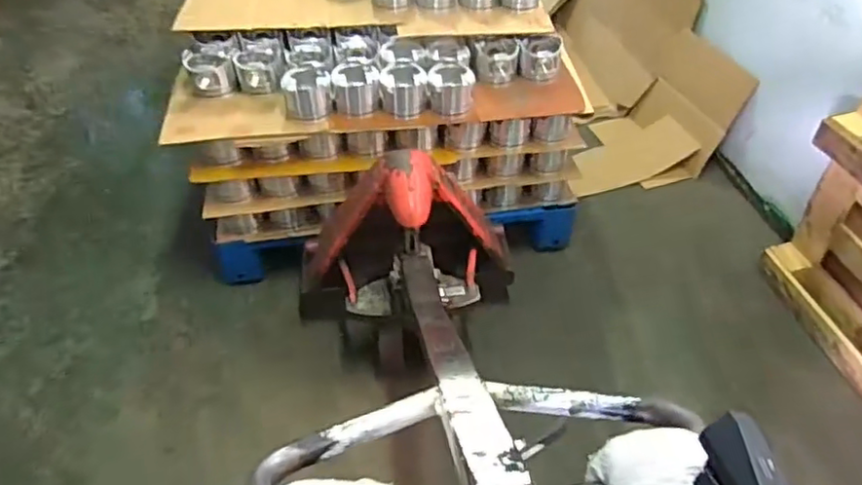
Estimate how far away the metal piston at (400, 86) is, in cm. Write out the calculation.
Edge pixels: (403, 61), (403, 119)
True size ≈ 13.9 cm
Size in pixels = 119 - 61 = 58 px
Focal length ≈ 620 px
Distance = focal length · true size / size in pixels = 620 · 13.9 / 58 = 148.6 cm
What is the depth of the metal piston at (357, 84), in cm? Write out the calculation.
Edge pixels: (355, 59), (355, 117)
True size ≈ 13.9 cm
Size in pixels = 117 - 59 = 58 px
Distance = focal length · true size / size in pixels = 620 · 13.9 / 58 = 148.6 cm
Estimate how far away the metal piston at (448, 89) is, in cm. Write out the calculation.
Edge pixels: (451, 60), (451, 117)
True size ≈ 13.8 cm
Size in pixels = 117 - 60 = 57 px
Distance = focal length · true size / size in pixels = 620 · 13.8 / 57 = 150.1 cm
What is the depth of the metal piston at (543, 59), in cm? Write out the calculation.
Edge pixels: (541, 36), (541, 83)
True size ≈ 12.2 cm
Size in pixels = 83 - 36 = 47 px
Distance = focal length · true size / size in pixels = 620 · 12.2 / 47 = 160.9 cm
